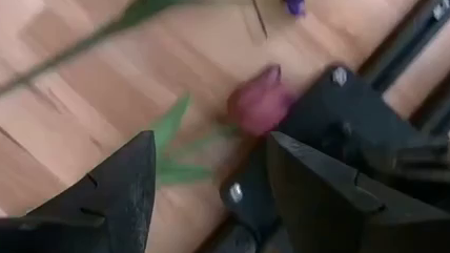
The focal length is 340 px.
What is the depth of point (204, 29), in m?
0.253
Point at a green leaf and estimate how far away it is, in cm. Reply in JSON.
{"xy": [167, 126], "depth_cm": 25.1}
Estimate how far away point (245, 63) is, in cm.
25.5
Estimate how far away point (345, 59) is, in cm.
25.9
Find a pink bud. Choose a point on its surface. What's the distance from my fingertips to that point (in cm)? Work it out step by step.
Where the fingertips would meet: at (217, 143), depth: about 10.9 cm
Pink bud: at (260, 101), depth: about 22.6 cm
Forward = object depth - fingertip depth = 22.6 - 10.9 = 11.7 cm
Right of the fingertips: about 4.0 cm
Down from the fingertips: about -0.8 cm
Straight-line distance = sqrt(forward^2 + right^2 + down^2) = sqrt(11.7^2 + 4.0^2 + (-0.8)^2) = 12.4 cm
